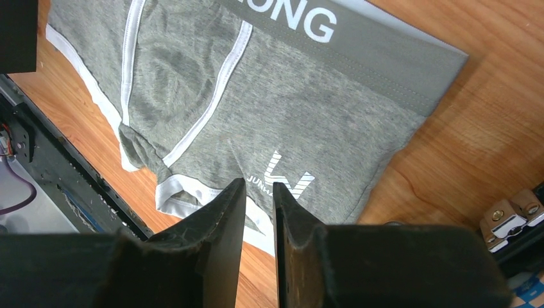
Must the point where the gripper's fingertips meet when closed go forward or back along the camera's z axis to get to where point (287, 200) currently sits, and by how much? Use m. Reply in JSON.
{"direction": "back", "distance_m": 0.040}

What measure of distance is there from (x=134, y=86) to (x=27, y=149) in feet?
0.98

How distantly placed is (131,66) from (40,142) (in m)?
0.27

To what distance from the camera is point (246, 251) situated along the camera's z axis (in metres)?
0.26

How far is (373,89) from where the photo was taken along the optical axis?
6.03 inches

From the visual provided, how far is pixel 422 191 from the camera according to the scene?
0.17 metres

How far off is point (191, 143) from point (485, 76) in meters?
0.20

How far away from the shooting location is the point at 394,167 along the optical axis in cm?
16.9

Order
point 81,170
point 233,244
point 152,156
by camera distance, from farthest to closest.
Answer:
point 81,170 > point 152,156 > point 233,244

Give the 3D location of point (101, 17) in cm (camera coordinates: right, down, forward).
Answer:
(-15.7, -12.7, 25.5)

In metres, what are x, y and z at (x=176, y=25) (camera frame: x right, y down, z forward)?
(-0.072, -0.099, 0.214)

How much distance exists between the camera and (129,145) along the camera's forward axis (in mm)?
270

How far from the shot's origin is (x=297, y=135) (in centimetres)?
19.0

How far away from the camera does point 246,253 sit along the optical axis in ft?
0.86

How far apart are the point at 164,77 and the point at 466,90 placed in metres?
0.22

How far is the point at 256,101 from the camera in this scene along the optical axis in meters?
0.20

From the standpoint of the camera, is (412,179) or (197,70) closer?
(412,179)

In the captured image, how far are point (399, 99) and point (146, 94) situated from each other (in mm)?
216

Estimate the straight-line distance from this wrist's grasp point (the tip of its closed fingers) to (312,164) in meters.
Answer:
0.06

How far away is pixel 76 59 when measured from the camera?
292 mm

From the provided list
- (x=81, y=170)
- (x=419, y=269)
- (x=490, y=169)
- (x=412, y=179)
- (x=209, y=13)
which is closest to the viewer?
(x=419, y=269)

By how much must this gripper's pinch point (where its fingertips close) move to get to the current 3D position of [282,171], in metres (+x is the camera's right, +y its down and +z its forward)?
(0.016, -0.003, 0.060)

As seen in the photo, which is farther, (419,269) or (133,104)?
(133,104)

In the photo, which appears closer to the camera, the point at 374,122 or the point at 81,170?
the point at 374,122

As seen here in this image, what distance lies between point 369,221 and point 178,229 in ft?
0.48

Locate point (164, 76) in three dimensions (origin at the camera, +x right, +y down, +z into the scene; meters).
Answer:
(-0.091, -0.066, 0.239)

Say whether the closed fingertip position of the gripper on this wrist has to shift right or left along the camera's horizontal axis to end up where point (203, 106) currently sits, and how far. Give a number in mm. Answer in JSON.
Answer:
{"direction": "left", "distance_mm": 47}
